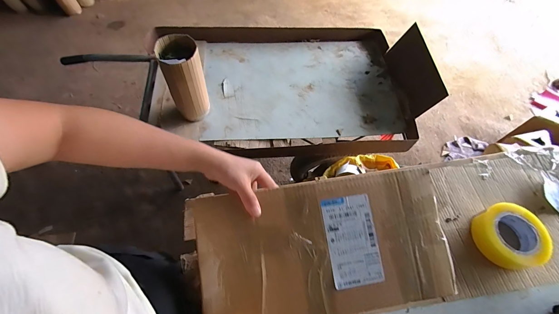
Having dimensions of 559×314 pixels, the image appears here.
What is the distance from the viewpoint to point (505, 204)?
1.815 feet

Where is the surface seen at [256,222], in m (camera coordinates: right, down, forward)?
(-0.035, 0.099, 0.408)

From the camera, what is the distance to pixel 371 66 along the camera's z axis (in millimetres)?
1254

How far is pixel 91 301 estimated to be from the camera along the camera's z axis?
0.611 feet

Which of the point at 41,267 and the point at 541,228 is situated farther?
the point at 541,228

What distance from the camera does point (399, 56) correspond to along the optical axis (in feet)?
3.925

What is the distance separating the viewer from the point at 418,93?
1.127 metres

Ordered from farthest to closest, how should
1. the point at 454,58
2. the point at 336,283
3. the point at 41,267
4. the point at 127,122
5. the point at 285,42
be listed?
the point at 454,58 → the point at 285,42 → the point at 336,283 → the point at 127,122 → the point at 41,267

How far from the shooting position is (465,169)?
2.111 ft

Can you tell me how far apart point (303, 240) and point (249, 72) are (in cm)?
96.7

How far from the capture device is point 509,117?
1.625 meters

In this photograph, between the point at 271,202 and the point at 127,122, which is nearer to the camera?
the point at 127,122

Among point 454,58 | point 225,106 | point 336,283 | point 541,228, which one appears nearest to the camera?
point 336,283

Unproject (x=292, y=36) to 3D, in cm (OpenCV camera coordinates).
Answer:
(6.2, -57.4, 129.4)

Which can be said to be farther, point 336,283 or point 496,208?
point 496,208

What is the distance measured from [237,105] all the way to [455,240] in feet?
2.870

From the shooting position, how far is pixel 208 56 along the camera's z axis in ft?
4.102

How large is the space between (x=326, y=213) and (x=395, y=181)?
122 mm

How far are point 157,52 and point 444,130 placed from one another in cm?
156.5

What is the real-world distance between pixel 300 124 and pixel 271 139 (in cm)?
13.9

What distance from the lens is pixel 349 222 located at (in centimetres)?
41.7

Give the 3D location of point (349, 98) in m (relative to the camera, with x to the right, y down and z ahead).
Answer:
(0.303, -0.256, 1.178)

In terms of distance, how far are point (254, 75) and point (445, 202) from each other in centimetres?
90.6
